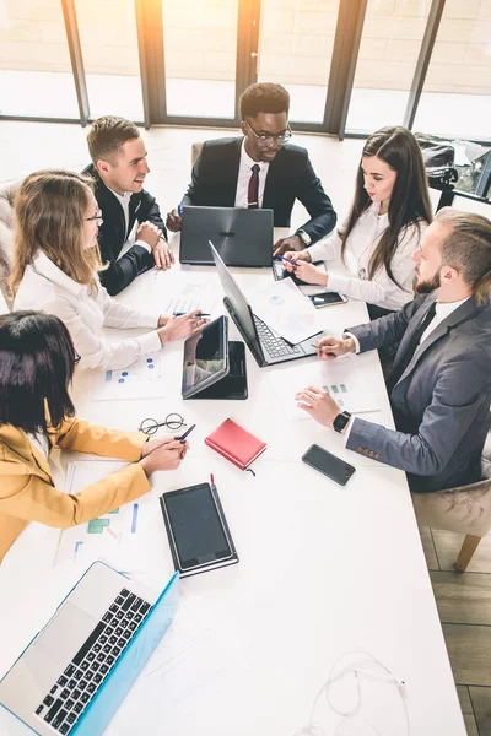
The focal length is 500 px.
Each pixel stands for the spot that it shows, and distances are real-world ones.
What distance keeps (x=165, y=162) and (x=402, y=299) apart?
3.49 metres

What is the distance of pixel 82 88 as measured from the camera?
5.18 meters

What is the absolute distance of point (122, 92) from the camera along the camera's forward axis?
18.3 feet

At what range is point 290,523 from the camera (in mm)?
1336

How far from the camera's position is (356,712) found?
103 cm

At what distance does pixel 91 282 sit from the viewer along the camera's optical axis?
179cm

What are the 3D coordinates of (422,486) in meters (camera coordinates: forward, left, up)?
(1.68, -0.59, -0.40)

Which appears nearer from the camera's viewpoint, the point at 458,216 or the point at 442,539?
the point at 458,216

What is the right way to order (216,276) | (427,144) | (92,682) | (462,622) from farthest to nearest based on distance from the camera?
(427,144) > (216,276) > (462,622) > (92,682)

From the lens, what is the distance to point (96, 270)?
1.79m

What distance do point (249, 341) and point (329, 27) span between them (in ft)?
14.9

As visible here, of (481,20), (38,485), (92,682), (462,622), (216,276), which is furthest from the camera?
(481,20)

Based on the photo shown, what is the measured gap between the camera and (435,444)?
1.46m

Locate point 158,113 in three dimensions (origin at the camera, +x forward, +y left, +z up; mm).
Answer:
(5434, 934, 2749)

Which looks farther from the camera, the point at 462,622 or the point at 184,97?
the point at 184,97

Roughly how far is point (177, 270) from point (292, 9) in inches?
162

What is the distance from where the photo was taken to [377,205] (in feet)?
7.38

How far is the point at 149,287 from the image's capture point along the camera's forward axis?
2184mm

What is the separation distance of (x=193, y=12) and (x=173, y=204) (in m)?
2.20

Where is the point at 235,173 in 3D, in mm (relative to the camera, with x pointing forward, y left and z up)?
(2658, 55, 1027)

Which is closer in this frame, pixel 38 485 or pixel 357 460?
pixel 38 485

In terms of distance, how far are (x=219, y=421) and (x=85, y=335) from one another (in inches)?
20.6

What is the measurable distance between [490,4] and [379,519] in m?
5.58
